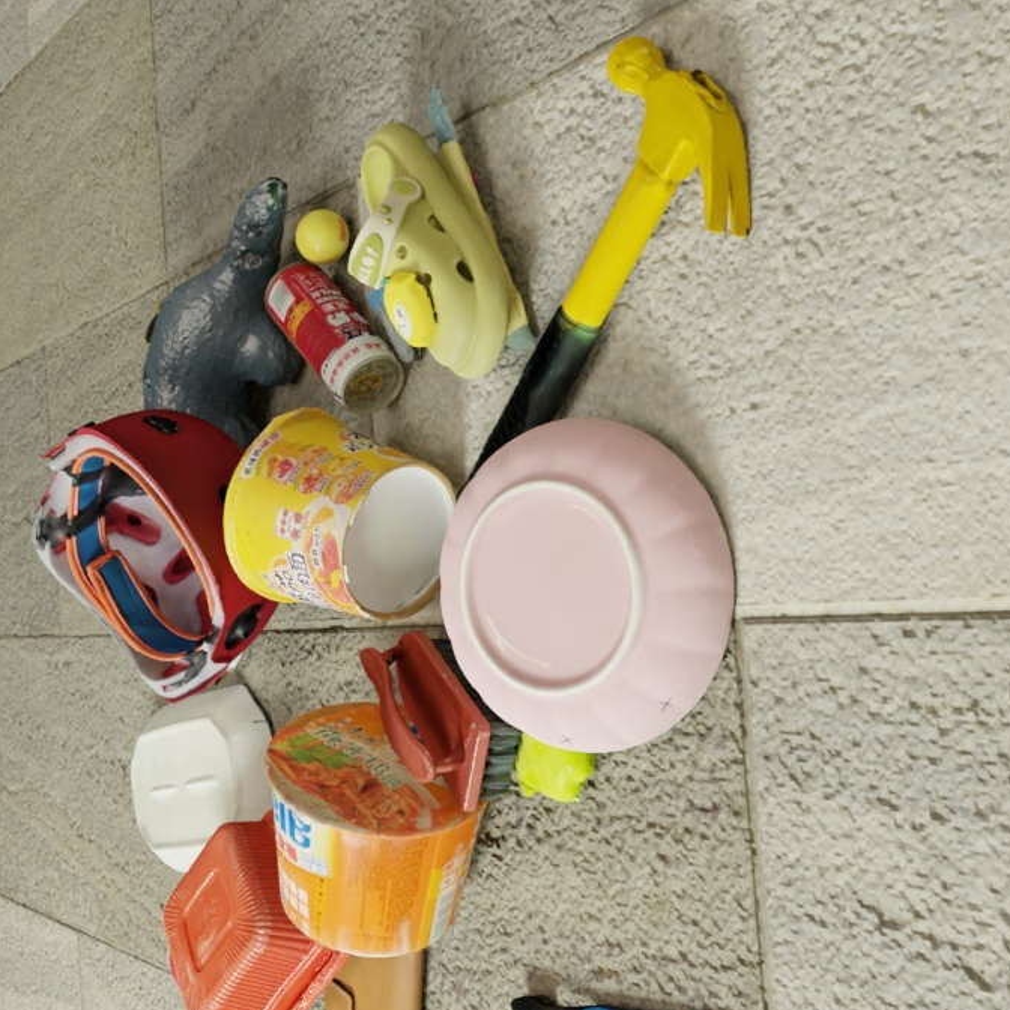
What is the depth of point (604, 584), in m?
0.762
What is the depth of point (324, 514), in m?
0.878
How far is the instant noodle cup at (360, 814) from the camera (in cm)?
90.9
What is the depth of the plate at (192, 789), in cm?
124.8
